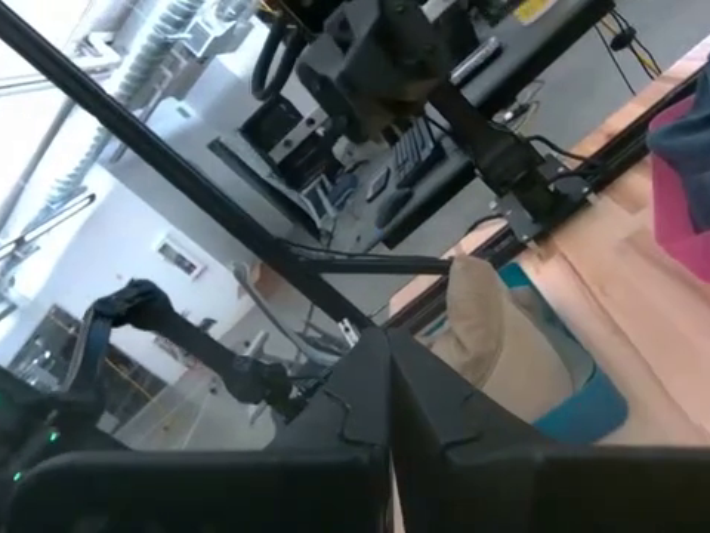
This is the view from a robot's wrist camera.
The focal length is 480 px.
**Question:** which is nearer, the surface at (487, 46) or the hat at (481, 333)
Answer in a sentence.
**Answer:** The surface at (487, 46) and the hat at (481, 333) differ in depth, and the closer of them is the hat at (481, 333).

**Question:** which is nearer, the surface at (531, 233) or the surface at (176, 285)
Answer in a sentence.
**Answer:** The surface at (531, 233) and the surface at (176, 285) differ in depth, and the closer of them is the surface at (531, 233).

**Question:** which is nearer, the surface at (198, 243) or the surface at (485, 59)
Answer in a sentence.
**Answer:** The surface at (198, 243) and the surface at (485, 59) differ in depth, and the closer of them is the surface at (485, 59).

**Question:** which is nearer, the surface at (348, 270) or the surface at (221, 64)
Answer in a sentence.
**Answer:** The surface at (348, 270) and the surface at (221, 64) differ in depth, and the closer of them is the surface at (348, 270).

**Question:** Now find how far the surface at (485, 59) is from the surface at (531, 233). Round it. Answer in a sentence.
**Answer:** The distance of the surface at (531, 233) from the surface at (485, 59) is about 58 cm.

**Question:** Estimate, in the real 3D scene, the distance from the surface at (221, 64) to the hat at (481, 333). Round it. Answer in a sentence.
**Answer:** Taking depth into account, the surface at (221, 64) and the hat at (481, 333) are 500 cm apart.

